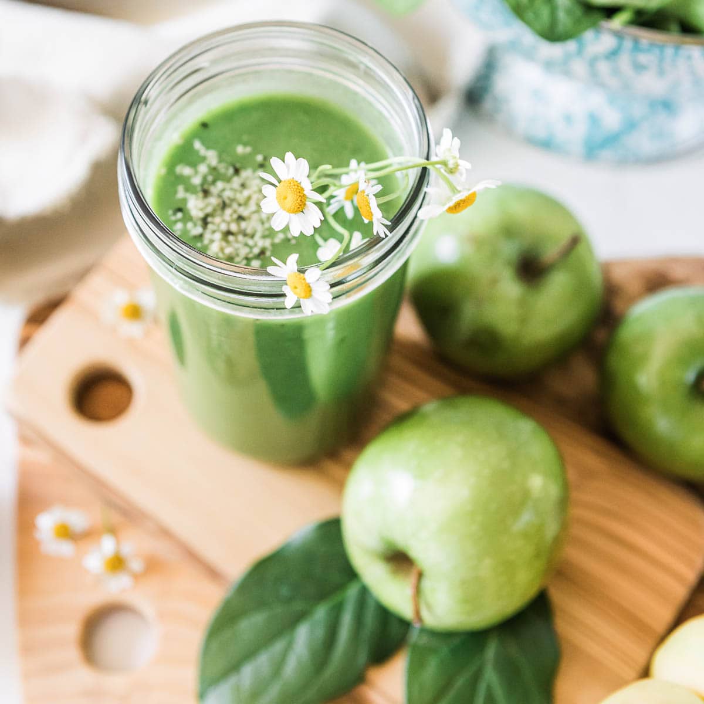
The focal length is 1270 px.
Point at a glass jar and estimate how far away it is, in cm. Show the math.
Position in the image: (245, 307)
Opposite edges: (266, 22), (280, 459)
Size in pixels = √((280 − 266)² + (459 − 22)²) = 437 px
Actual size ≈ 13.2 cm
Depth = focal length × actual size / size in pixels = 1270 × 13.2 / 437 = 38.4 cm
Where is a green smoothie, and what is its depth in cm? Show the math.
Position in the image: (249, 353)
Opposite edges: (246, 100), (288, 460)
Size in pixels = √((288 − 246)² + (460 − 100)²) = 362 px
Actual size ≈ 11.1 cm
Depth = focal length × actual size / size in pixels = 1270 × 11.1 / 362 = 38.9 cm
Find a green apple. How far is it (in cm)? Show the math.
Position in the image: (456, 513)
Opposite edges: (401, 616), (513, 409)
Size in pixels = √((513 − 401)² + (616 − 409)²) = 235 px
Actual size ≈ 7.4 cm
Depth = focal length × actual size / size in pixels = 1270 × 7.4 / 235 = 40.0 cm
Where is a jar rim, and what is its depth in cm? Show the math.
Position in the image: (230, 268)
Opposite edges: (120, 188), (429, 133)
Size in pixels = √((429 − 120)² + (188 − 133)²) = 314 px
Actual size ≈ 8.6 cm
Depth = focal length × actual size / size in pixels = 1270 × 8.6 / 314 = 34.8 cm
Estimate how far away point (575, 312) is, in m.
0.445
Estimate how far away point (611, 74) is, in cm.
47.8
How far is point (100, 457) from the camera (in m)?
0.454
